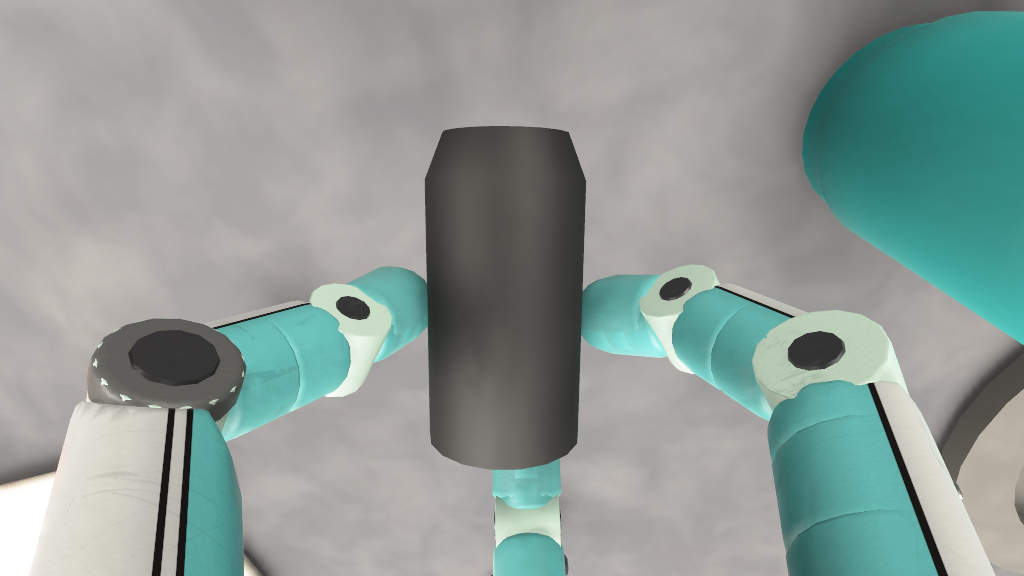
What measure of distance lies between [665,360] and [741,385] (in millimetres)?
192

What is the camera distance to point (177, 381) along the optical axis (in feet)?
0.223

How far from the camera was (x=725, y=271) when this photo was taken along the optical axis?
0.245 m

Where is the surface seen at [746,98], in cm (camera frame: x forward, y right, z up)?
(20.9, 9.3, 7.5)

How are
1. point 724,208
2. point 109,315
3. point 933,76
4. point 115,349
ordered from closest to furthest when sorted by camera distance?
point 115,349, point 933,76, point 724,208, point 109,315

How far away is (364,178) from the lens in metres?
0.225

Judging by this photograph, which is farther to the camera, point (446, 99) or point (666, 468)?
point (666, 468)

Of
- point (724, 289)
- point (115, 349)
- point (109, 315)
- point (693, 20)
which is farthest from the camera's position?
point (109, 315)

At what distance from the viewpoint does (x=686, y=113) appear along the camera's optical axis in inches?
8.34

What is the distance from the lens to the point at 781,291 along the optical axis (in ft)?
0.821

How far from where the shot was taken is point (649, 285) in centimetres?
11.1

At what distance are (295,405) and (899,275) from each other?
27.0 centimetres

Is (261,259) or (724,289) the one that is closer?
(724,289)

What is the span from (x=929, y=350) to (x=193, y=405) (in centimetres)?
32.1

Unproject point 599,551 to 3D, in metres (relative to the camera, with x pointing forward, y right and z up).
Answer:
(0.340, 0.057, -0.171)

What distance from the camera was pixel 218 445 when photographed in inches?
2.58

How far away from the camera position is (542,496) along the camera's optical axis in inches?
5.23

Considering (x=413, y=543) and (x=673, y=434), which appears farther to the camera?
(x=413, y=543)

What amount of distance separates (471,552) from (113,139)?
11.73 inches

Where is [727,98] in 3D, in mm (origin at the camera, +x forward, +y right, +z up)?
(209, 86, 75)

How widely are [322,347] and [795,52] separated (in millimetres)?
206

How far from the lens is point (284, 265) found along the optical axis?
0.244m

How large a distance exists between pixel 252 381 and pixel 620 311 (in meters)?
0.071
